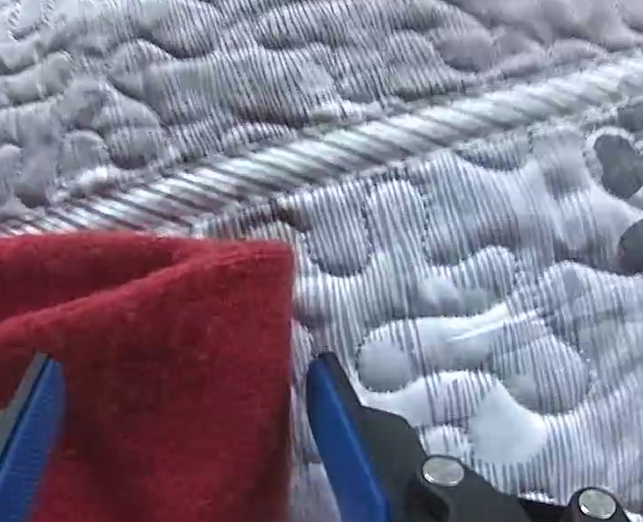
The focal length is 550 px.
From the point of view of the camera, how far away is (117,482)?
112 mm

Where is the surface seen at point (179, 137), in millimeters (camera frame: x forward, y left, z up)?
(147, 39, 34)

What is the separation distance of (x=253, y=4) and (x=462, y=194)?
0.08 m

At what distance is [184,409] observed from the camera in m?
0.12

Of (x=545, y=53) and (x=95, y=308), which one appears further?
(x=545, y=53)

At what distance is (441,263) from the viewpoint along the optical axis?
5.44 inches

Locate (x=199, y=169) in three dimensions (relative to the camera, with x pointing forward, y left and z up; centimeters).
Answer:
(14.5, 3.3, 2.5)

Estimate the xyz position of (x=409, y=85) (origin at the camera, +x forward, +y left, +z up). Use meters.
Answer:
(0.145, -0.026, 0.047)

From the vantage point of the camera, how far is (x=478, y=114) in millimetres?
142

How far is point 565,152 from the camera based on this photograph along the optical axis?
0.14m

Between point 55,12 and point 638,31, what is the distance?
0.20 metres

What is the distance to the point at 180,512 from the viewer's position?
110mm

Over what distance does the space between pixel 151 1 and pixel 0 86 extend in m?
0.06

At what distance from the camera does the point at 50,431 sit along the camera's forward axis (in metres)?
0.10

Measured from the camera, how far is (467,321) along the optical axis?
5.30 inches

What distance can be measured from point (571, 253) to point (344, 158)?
65 mm

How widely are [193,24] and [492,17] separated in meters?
0.09

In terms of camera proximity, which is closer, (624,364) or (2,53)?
(624,364)

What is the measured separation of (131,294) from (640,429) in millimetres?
132

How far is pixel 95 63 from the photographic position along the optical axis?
5.98 inches

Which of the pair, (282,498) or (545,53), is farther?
(545,53)
